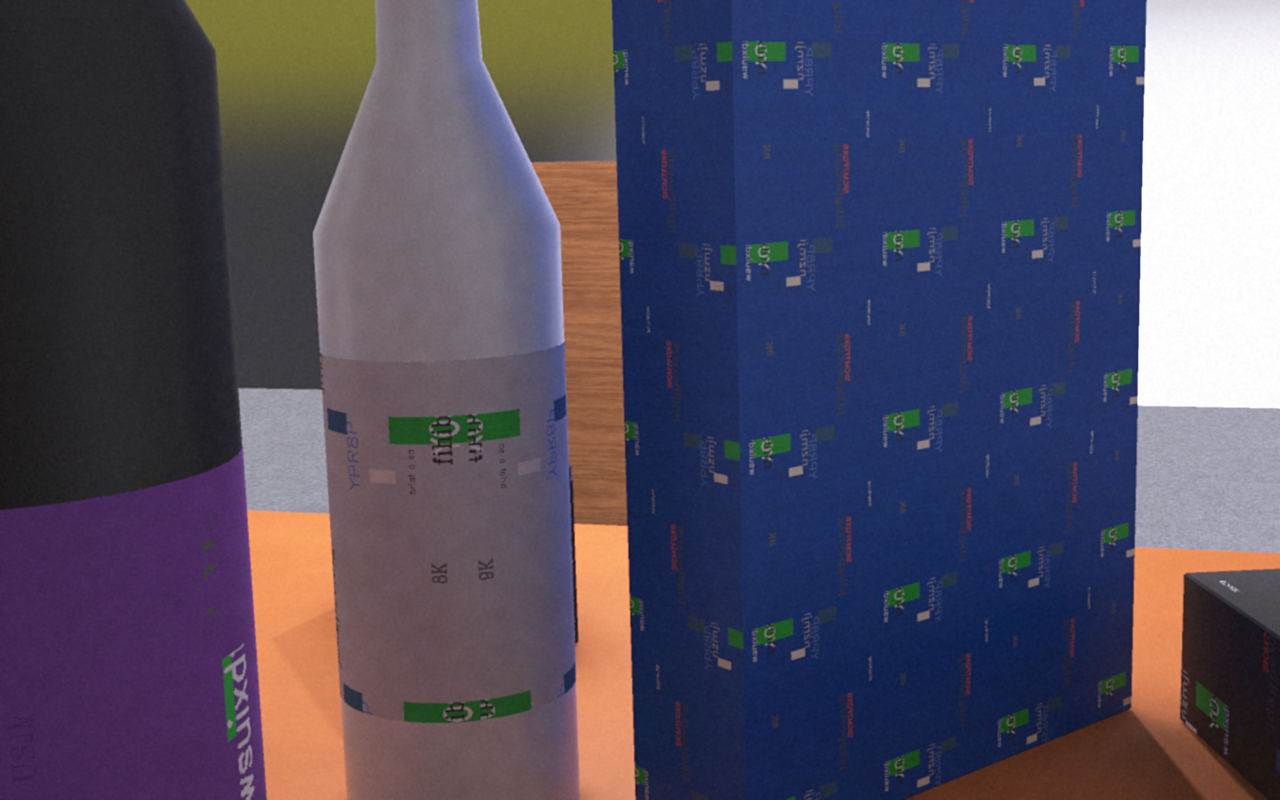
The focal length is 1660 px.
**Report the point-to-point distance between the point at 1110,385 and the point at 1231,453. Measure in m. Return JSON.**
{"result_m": 3.704}

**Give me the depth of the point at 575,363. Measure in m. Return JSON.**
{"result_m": 2.310}

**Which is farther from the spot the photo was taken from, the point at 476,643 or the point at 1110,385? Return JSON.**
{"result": "point at 1110,385"}

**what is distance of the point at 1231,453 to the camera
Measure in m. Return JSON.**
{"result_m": 4.053}

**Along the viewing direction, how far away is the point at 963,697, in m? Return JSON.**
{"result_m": 0.547}

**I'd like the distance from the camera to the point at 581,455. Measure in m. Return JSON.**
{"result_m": 2.330}

